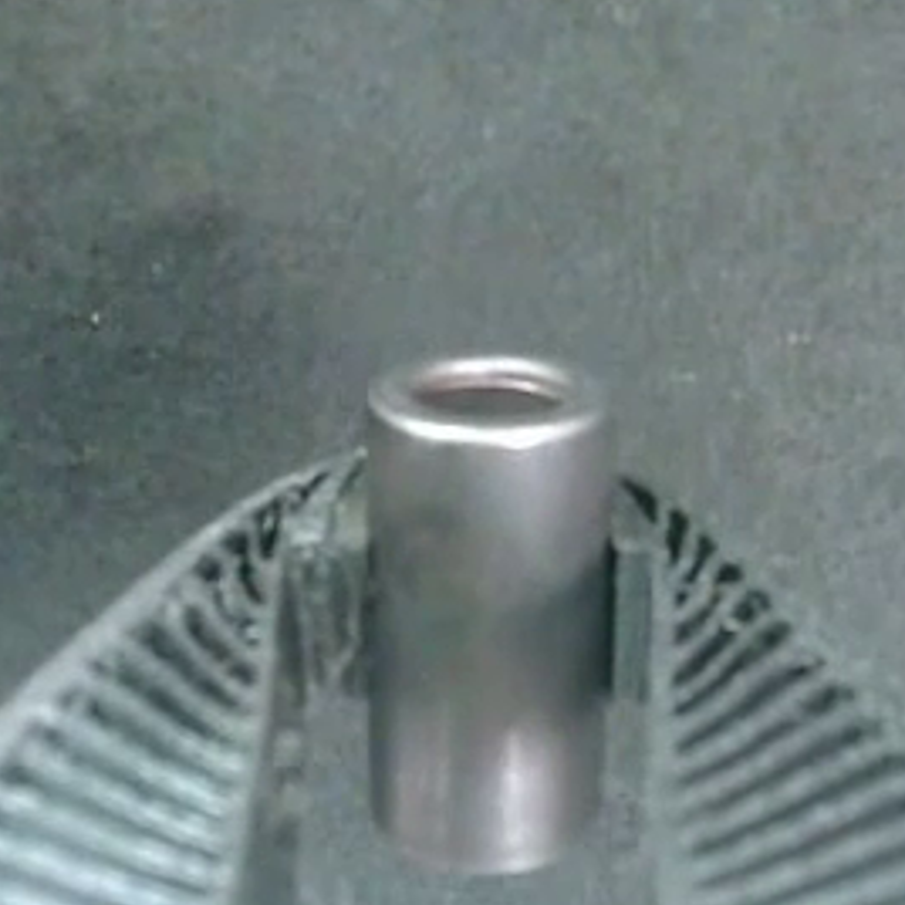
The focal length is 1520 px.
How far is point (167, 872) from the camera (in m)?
0.086
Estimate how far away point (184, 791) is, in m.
0.092
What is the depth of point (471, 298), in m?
0.204
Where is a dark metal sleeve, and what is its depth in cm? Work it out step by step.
Pixel: (481, 623)
Edges: (366, 614), (609, 614)
Size in pixels = 609 - 366 = 243 px
Actual size ≈ 1.9 cm
Depth = focal length · actual size / size in pixels = 1520 · 1.9 / 243 = 11.9 cm
